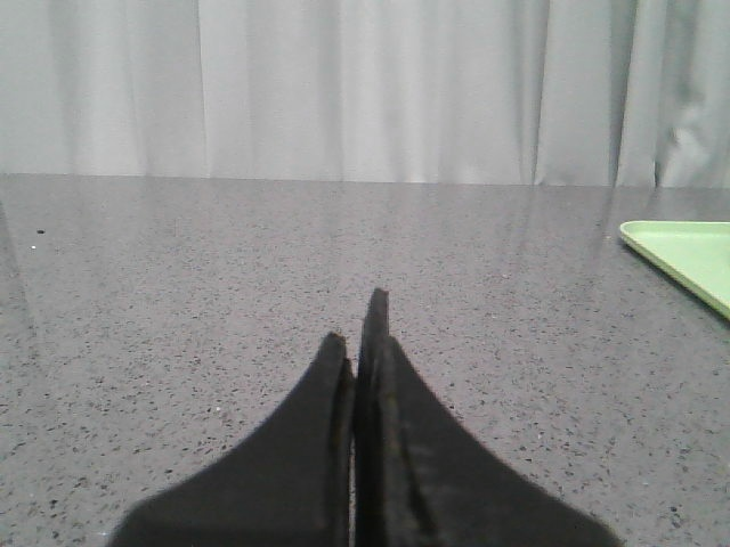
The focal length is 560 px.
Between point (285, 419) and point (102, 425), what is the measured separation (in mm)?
218

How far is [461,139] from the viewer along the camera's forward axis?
0.747 meters

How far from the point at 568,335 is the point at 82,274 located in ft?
1.176

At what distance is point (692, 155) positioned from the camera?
0.752 m

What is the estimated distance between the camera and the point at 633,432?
0.867 feet

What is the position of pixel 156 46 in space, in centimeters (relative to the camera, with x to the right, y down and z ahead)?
(-26.4, -25.5, 71.2)

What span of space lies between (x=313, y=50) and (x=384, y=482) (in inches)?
27.52

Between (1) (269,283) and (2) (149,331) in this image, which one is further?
(1) (269,283)

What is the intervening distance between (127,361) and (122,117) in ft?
1.711

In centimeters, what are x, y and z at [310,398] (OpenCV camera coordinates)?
(-0.9, 2.4, 9.1)

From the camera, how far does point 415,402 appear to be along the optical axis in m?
0.089

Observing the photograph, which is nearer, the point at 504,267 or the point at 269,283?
the point at 269,283

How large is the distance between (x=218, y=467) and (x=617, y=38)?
2.513 ft

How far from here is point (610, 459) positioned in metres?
0.246

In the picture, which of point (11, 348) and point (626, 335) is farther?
point (626, 335)

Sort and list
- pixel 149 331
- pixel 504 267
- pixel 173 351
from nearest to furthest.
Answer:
1. pixel 173 351
2. pixel 149 331
3. pixel 504 267

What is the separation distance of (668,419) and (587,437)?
47 millimetres

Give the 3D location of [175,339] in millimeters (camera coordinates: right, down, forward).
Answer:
(-116, 55, 341)

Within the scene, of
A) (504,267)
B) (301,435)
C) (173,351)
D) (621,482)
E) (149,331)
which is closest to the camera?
(301,435)

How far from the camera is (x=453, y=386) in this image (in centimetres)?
29.8

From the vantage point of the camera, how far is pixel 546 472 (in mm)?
238

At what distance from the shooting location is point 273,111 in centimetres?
73.6

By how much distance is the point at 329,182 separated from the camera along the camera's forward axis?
757 millimetres
